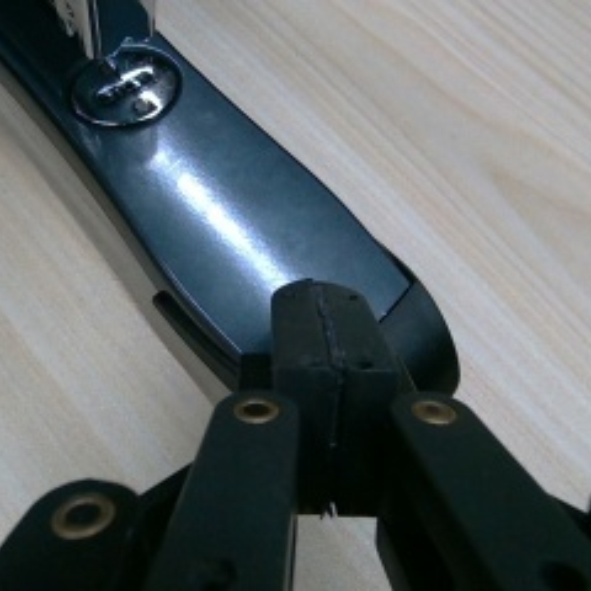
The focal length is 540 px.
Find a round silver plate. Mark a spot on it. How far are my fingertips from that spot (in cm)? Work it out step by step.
Where the fingertips would meet: at (307, 326), depth ≈ 11.2 cm
Round silver plate: at (129, 84), depth ≈ 13.2 cm
Forward = object depth - fingertip depth = 13.2 - 11.2 = 2.0 cm
Right of the fingertips ≈ -4.2 cm
Down from the fingertips ≈ -5.9 cm
Straight-line distance = √(forward² + right² + down²) = √(2.0² + (-4.2)² + (-5.9)²) = 7.5 cm
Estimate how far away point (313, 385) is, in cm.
7.5
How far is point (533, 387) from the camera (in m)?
0.135
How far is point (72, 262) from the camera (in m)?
0.128
